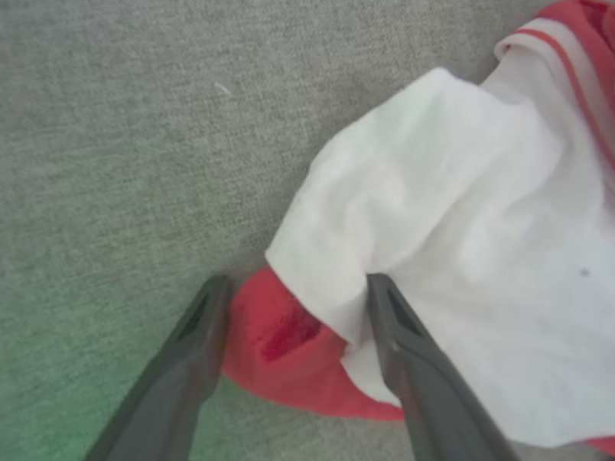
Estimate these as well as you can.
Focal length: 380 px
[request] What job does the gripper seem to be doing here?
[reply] Handling or folding cloth
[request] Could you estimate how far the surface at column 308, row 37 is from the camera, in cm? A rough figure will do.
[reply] In this image, the depth of the surface at column 308, row 37 is roughly 10 cm.
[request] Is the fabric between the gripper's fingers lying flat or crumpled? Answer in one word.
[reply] Crumpled
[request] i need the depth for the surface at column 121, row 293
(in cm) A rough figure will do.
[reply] The surface at column 121, row 293 lies at roughly 9 cm from the camera.
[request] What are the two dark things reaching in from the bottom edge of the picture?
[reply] The gripper's fingers
